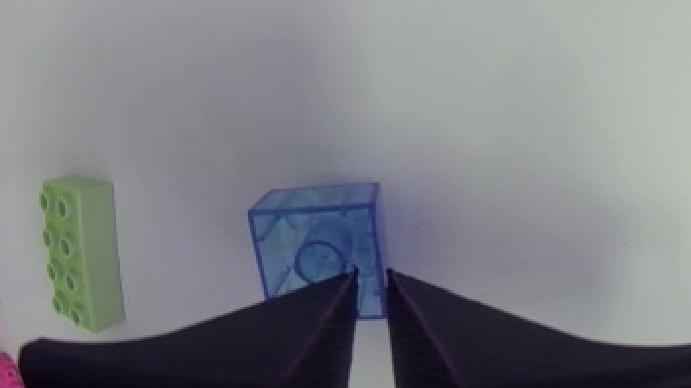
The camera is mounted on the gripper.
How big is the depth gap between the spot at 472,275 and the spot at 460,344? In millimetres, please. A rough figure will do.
~53 millimetres
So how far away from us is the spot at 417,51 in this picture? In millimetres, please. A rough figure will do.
~118 millimetres
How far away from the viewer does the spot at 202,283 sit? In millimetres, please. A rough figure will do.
~164 millimetres
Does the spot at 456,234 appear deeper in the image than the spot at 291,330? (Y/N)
Y
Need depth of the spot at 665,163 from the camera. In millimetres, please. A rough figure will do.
~97 millimetres
